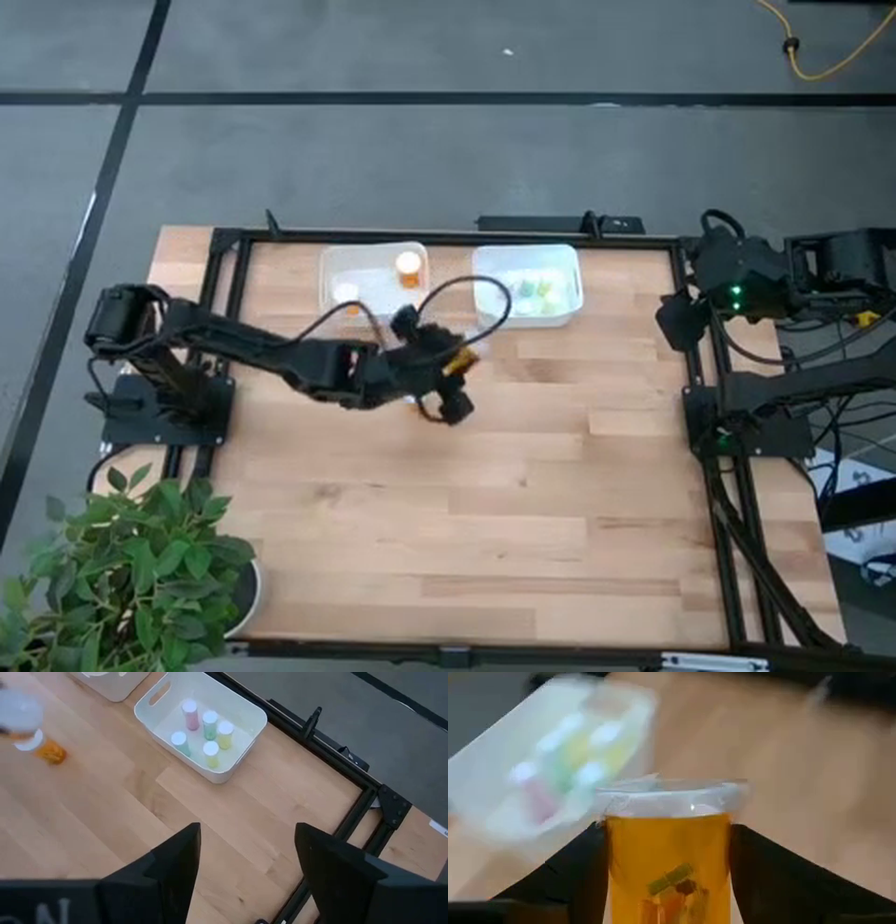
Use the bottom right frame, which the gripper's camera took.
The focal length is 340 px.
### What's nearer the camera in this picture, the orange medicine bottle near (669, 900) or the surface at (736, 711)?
the orange medicine bottle near (669, 900)

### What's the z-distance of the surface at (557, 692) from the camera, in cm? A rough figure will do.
roughly 38 cm

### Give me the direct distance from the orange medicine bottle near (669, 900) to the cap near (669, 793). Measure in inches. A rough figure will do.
roughly 1 in

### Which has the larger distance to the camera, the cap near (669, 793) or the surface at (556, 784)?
the surface at (556, 784)

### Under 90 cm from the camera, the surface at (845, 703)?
yes

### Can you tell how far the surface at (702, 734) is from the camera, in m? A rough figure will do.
roughly 0.43 m

